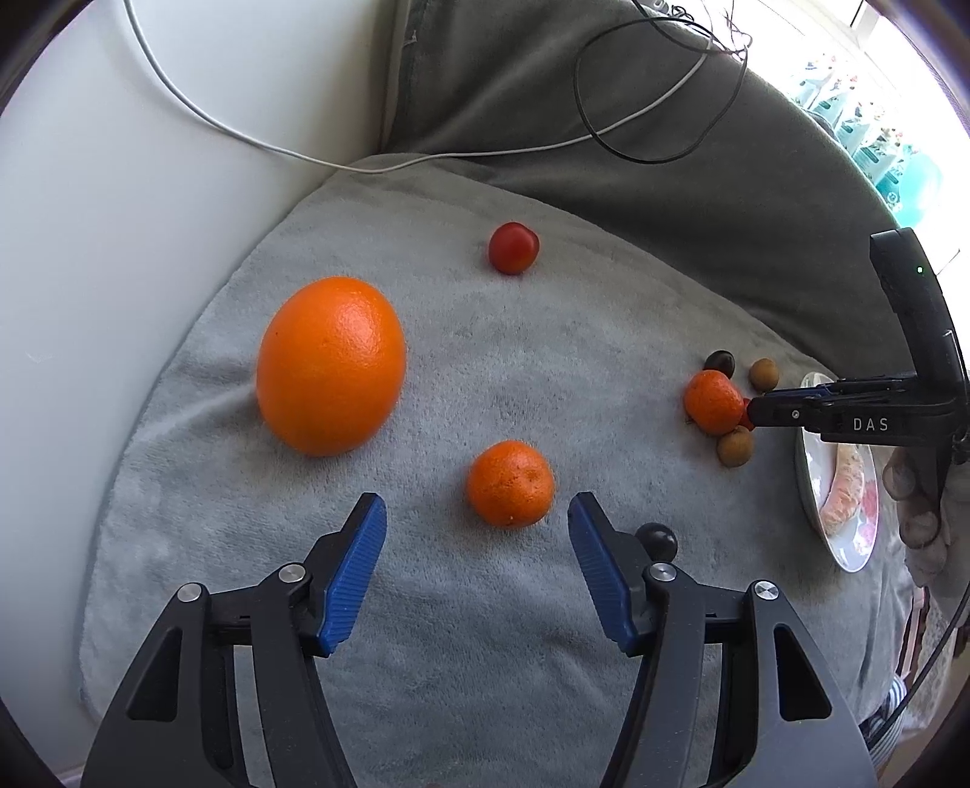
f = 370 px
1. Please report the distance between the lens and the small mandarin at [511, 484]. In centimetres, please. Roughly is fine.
The depth is 14 cm.
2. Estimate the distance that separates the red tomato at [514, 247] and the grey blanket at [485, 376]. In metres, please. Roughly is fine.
They're about 0.08 m apart.
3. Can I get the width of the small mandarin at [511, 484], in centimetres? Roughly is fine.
The small mandarin at [511, 484]: about 4 cm.
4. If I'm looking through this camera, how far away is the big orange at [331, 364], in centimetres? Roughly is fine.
Close to 12 cm.
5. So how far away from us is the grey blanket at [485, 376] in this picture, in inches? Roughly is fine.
8 in.
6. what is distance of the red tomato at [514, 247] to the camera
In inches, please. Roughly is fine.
The depth is 8 in.
